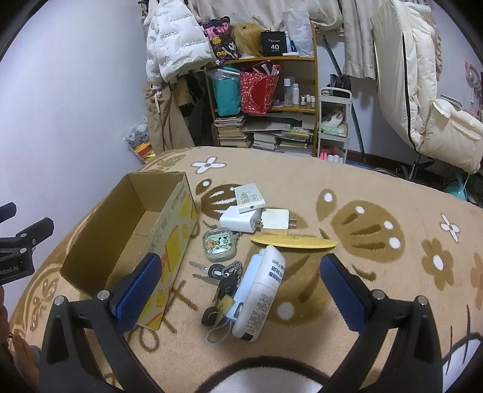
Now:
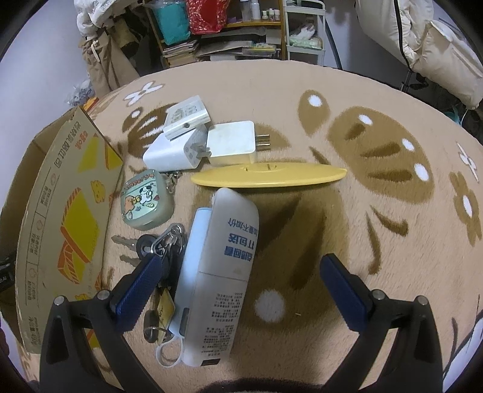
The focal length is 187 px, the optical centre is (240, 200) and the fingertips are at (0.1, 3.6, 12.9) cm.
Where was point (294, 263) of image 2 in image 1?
[301, 289]
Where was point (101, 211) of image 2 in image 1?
[183, 244]
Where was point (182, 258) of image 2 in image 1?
[241, 278]
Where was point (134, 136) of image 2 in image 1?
[206, 201]
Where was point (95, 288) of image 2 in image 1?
[168, 290]
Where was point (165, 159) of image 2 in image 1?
[236, 224]
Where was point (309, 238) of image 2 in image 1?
[312, 277]
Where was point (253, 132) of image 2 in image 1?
[288, 216]
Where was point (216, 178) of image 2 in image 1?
[264, 240]
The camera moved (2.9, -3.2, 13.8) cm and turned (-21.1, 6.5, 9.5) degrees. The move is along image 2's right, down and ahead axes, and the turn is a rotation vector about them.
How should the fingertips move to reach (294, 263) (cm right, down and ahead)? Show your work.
In image 1: (301, 289)
Lens distortion: too large to triangulate
Depth by eye ≈ 14.1 cm
Right of the camera ≈ 4.4 cm
Down from the camera ≈ 5.1 cm
Offset = (right, down, depth) − fingertips = (4.4, 5.1, 14.1) − (0.1, 3.6, 12.9) = (4.3, 1.5, 1.2) cm
Would the fingertips close on that exact spot? maybe
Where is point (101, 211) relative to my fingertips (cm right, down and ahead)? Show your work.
In image 1: (183, 244)
Lens distortion: too large to triangulate
Depth by eye ≈ 16.9 cm
Right of the camera ≈ -15.8 cm
Down from the camera ≈ 1.2 cm
Offset = (right, down, depth) − fingertips = (-15.8, 1.2, 16.9) − (0.1, 3.6, 12.9) = (-15.9, -2.4, 4.0) cm
Would the fingertips close on that exact spot? no
